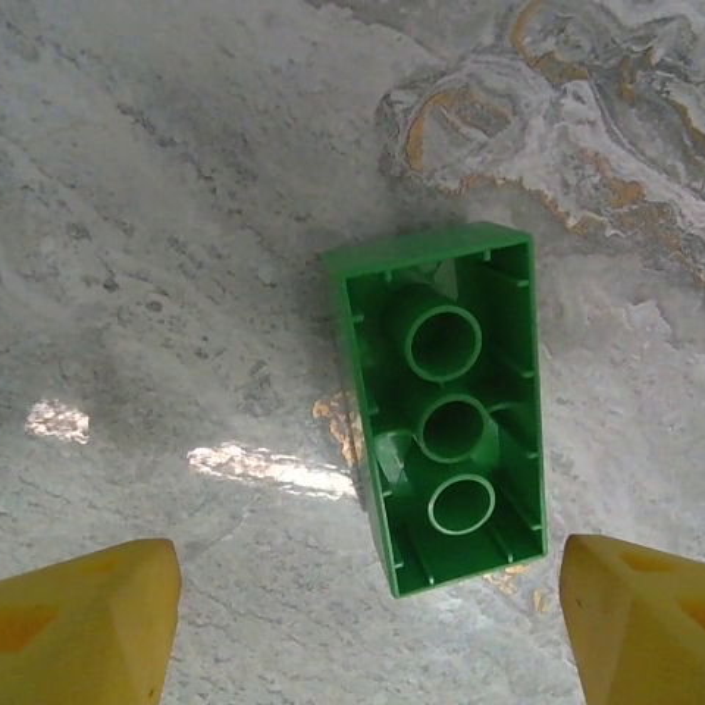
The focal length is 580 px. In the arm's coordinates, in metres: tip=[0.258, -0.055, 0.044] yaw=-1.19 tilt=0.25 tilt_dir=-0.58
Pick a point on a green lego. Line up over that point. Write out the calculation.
Green lego: at (438, 348)
Where the gripper would land: (336, 472)
Error right in the image ~ 0.017 m
Error up in the image ~ 0.031 m
Image right, in the arm's axes = (cos(yaw), sin(yaw)) = (cos(-1.19), sin(-1.19)) = (0.372, -0.928)
Image up, in the arm's axes = (-sin(yaw), cos(yaw)) = (0.928, 0.372)
Move = error right * image right + error up * image up = 0.017 * (0.372, -0.928) + 0.031 * (0.928, 0.372) = (0.035, -0.004) m
New position = tip + move = (0.258, -0.055) + (0.035, -0.004) = (0.293, -0.059) m
Length of the move = sqrt(0.035**2 + (-0.004)**2) = 0.035 m
Lined up before the move (within 0.02 m)? 0.035 >= 0.02, so no
